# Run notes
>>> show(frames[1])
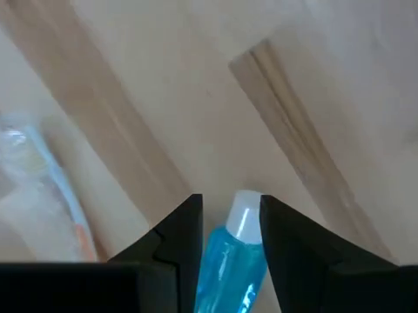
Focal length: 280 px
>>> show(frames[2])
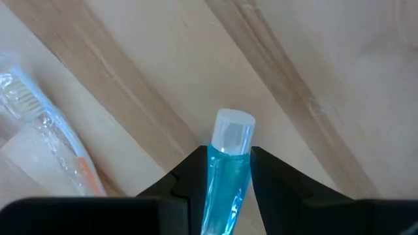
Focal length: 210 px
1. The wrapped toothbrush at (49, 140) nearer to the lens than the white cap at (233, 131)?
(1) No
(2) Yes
1
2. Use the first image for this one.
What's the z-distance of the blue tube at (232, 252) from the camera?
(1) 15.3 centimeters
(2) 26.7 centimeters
1
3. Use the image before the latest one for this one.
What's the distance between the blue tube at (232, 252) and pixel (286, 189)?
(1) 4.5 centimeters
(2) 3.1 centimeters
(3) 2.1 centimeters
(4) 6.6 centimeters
1
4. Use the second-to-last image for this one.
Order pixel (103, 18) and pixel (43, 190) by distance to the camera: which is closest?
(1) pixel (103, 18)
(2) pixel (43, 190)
1
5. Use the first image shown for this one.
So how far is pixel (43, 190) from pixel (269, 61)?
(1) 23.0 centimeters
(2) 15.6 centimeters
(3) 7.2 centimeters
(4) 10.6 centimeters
2
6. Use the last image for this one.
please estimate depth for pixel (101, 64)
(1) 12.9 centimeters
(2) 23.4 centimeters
1
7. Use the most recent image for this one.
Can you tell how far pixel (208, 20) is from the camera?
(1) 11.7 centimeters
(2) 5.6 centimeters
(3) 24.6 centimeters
1
